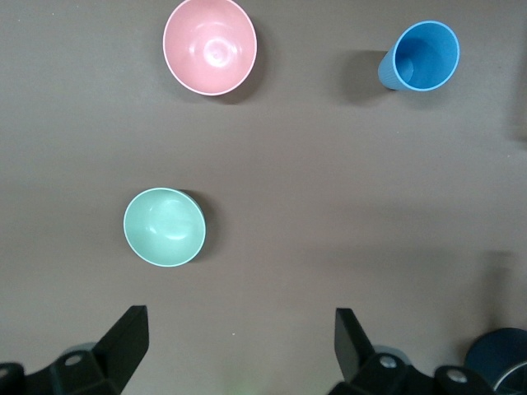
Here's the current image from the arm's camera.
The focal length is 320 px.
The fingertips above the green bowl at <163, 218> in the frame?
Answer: no
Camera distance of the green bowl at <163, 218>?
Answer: 0.571 m
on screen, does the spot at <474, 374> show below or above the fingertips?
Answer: below
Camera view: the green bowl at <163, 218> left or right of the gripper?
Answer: left
